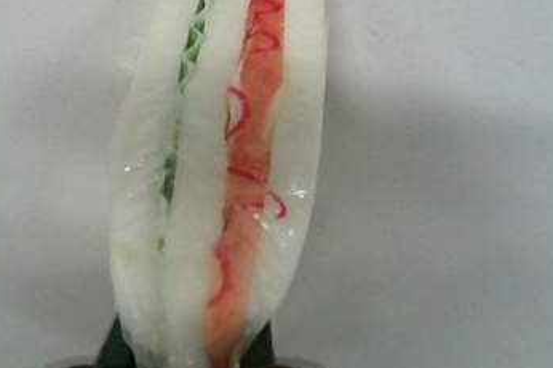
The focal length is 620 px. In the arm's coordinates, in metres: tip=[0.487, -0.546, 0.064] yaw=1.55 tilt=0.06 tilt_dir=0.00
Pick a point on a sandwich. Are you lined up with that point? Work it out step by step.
Sandwich: at (216, 181)
Spot straight below the gripper: (198, 330)
Gap right in the picture ≈ 0.006 m
Gap up in the picture ≈ 0.046 m
Picture right, in the arm's axes = (cos(yaw), sin(yaw)) = (cos(1.55), sin(1.55)) = (0.021, 1.000)
Picture up, in the arm's axes = (-sin(yaw), cos(yaw)) = (-1.000, 0.021)
Move = gap right × picture right + gap up × picture up = 0.006 × (0.021, 1.000) + 0.046 × (-1.000, 0.021) = (-0.046, 0.007) m
New position = tip + move = (0.487, -0.546) + (-0.046, 0.007) = (0.441, -0.539) m
Distance to move = √((-0.046)² + 0.007²) = 0.047 m
Lined up (within 0.02 m)? 0.047 ≥ 0.02, so no
